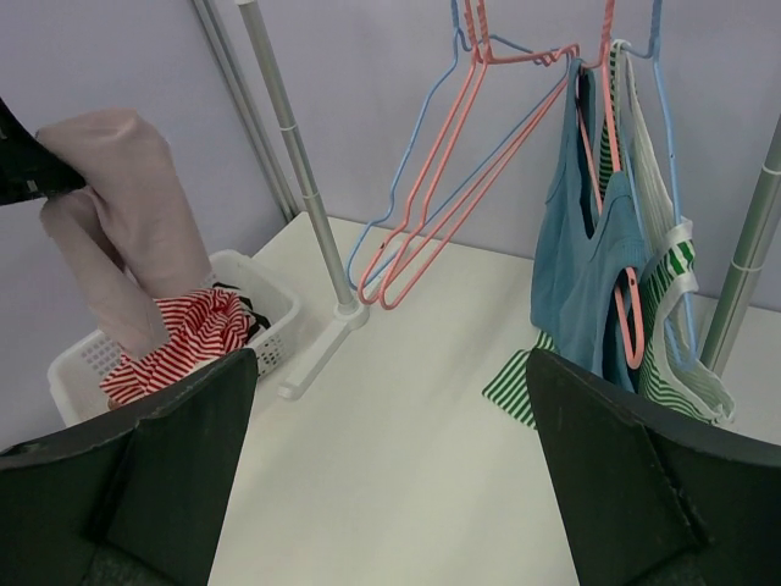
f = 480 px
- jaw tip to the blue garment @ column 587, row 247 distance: 0.349 m
